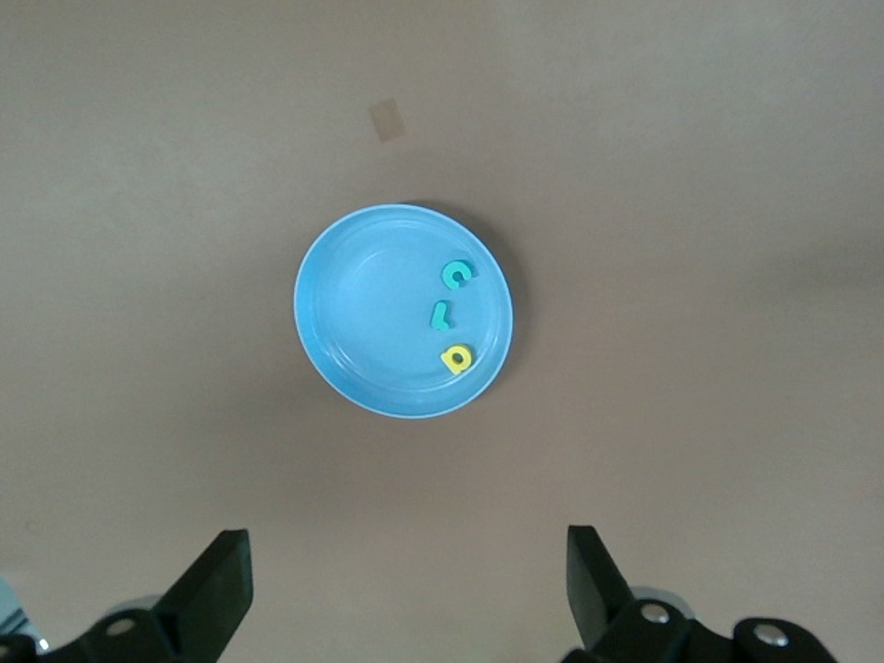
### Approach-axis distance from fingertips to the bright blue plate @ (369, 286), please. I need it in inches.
Approx. 12.9 inches.

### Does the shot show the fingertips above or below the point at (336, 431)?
The fingertips appear below the point at (336, 431) in the shot.

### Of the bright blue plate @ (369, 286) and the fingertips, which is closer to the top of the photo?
The bright blue plate @ (369, 286) is closer to the top edge than the fingertips.

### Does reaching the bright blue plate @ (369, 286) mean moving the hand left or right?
I'd say left.

